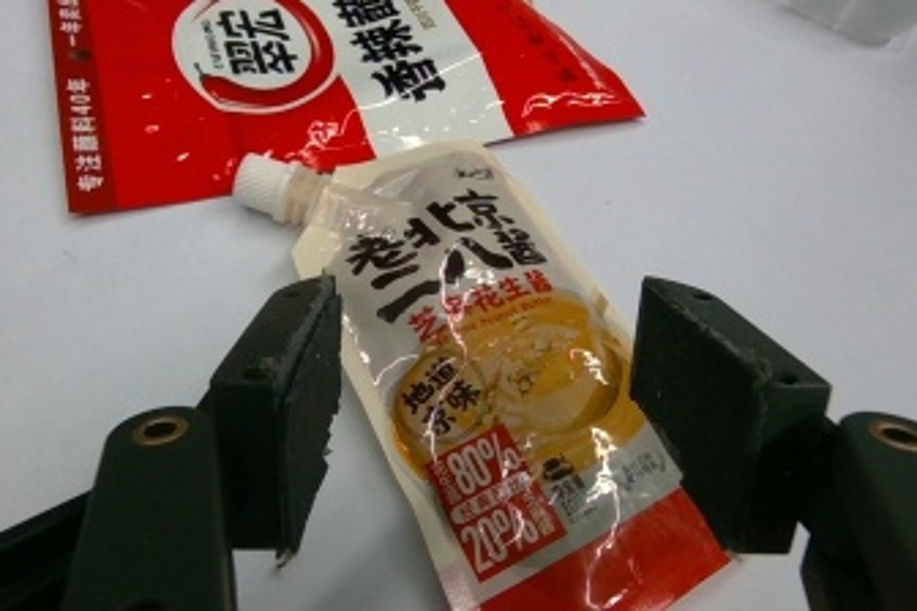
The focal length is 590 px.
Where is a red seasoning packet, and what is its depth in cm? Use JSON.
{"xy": [326, 61], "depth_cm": 24.4}
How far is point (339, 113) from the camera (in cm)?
22.6
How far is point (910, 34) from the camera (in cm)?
35.3
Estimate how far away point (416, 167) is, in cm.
21.5
